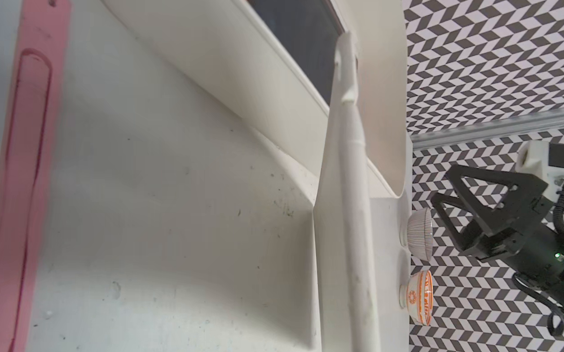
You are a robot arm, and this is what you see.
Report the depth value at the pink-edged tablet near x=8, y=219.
11.9cm
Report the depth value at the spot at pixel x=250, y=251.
25.6cm
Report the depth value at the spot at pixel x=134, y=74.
17.7cm
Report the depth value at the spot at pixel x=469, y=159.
83.1cm
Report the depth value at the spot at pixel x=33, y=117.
13.2cm
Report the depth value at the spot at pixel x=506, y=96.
72.0cm
